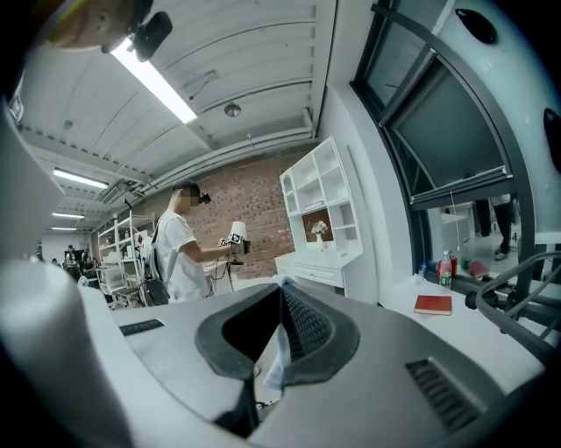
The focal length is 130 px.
(1) Which is farther out, the spot at (268,148) or the spot at (358,184)?
Solution: Farther: the spot at (268,148)
(2) Quick one: depth of the spot at (223,202)? Round it.
Solution: 2.4 metres from the camera.
(3) What's farther from the viewpoint: the spot at (256,183) or the spot at (340,244)?
Solution: The more distant is the spot at (256,183).
